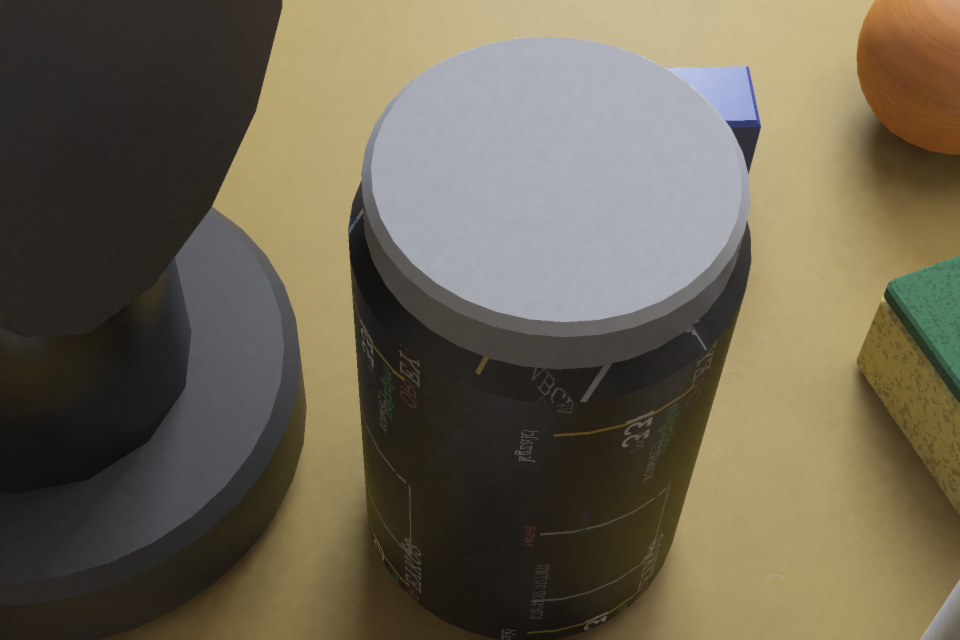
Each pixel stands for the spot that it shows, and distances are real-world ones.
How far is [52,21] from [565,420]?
0.12 meters

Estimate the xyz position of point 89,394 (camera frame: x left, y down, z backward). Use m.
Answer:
(0.091, 0.017, -0.359)

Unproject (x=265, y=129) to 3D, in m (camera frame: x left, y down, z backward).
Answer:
(0.069, -0.062, -0.498)

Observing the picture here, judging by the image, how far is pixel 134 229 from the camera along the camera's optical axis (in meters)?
0.30

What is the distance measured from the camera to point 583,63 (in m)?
0.32

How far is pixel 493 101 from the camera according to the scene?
12.42 inches

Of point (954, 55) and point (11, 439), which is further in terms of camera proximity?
point (954, 55)

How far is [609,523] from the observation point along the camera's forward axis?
346mm

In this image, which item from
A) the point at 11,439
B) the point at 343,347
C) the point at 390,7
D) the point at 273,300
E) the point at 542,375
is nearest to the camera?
the point at 542,375

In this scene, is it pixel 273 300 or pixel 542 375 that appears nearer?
pixel 542 375

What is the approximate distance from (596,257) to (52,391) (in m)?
0.14

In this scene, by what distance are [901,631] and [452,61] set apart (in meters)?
0.20

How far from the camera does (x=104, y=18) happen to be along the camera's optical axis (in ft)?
0.86

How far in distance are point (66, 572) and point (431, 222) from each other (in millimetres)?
140

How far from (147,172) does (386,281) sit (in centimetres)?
5.1

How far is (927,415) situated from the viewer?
421 millimetres

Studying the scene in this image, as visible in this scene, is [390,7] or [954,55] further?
[390,7]

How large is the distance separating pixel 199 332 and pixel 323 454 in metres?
0.05

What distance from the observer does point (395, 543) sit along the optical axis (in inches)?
15.09

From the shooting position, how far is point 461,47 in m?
0.52

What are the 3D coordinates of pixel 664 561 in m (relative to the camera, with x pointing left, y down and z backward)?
(-0.049, 0.064, -0.406)

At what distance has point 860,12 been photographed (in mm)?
536

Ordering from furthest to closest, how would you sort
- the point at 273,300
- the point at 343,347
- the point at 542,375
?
1. the point at 343,347
2. the point at 273,300
3. the point at 542,375
